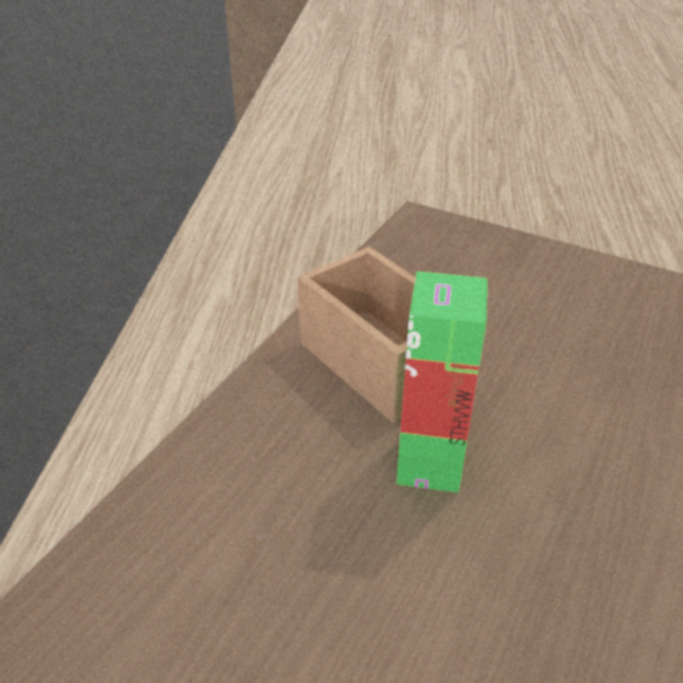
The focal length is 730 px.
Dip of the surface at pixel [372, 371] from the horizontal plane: 90°
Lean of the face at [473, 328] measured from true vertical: 1°
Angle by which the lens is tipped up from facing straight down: 51°
